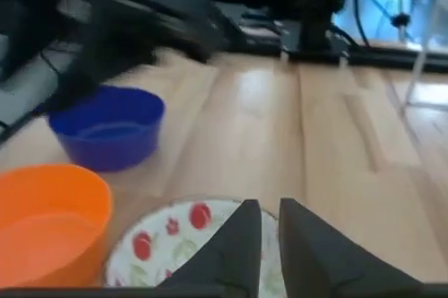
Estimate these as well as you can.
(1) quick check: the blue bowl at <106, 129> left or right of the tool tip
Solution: Left for the blue bowl at <106, 129>.
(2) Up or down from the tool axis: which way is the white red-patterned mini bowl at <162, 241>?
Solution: Move down.
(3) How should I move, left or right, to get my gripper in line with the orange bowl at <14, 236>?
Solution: Left.
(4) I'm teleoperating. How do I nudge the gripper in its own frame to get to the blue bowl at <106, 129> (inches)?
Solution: It's 6.7 in to the left, 2.6 in down and 12.2 in forward in the gripper's frame.
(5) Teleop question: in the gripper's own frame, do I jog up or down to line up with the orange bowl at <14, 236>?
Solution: Go down.
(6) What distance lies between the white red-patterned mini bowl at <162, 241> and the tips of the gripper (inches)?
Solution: Looks like 6.1 in.
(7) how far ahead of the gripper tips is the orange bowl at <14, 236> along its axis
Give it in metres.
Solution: Still 0.145 m.
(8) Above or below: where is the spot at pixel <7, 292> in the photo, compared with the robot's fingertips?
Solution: The spot at pixel <7, 292> appears below the robot's fingertips in the photo.
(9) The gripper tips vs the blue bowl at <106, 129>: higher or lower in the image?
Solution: In the image, the gripper tips appear lower than the blue bowl at <106, 129>.
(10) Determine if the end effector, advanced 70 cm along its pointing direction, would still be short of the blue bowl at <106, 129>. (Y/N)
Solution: N
